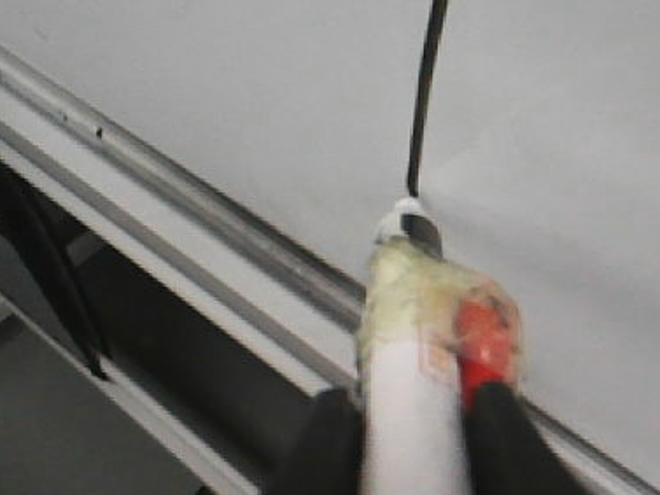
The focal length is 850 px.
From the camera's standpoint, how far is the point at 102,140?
1.094 feet

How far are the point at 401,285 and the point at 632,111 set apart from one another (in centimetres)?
5.0

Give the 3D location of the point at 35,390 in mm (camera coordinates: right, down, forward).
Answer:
(-403, 197, 1250)

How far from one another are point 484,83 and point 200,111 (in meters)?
0.119

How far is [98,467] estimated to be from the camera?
1.160 m

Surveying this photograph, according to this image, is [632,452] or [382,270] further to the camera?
[632,452]

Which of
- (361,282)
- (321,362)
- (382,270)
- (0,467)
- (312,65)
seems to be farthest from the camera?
(0,467)

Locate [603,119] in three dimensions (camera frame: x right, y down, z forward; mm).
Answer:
(49, -23, 149)

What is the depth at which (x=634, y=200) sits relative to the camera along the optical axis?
156 millimetres

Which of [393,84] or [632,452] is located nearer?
[393,84]

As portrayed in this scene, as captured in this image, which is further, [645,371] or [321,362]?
[321,362]

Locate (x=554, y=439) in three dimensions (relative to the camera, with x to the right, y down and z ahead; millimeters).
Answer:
(62, 53, 233)

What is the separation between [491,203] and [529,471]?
10.7cm

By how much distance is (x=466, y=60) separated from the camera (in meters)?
0.165

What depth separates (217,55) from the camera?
0.763 feet

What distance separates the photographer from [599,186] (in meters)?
0.160

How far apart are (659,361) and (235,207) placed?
15.6 centimetres

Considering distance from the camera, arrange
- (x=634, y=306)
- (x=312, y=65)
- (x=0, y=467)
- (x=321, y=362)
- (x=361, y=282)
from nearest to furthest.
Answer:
1. (x=634, y=306)
2. (x=312, y=65)
3. (x=361, y=282)
4. (x=321, y=362)
5. (x=0, y=467)

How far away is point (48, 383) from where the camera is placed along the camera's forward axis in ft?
4.114

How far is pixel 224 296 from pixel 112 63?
0.104 metres

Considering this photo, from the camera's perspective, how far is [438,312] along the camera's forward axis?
0.422 ft

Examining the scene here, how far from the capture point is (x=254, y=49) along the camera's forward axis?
217 mm

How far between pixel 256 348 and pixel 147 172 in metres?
0.100
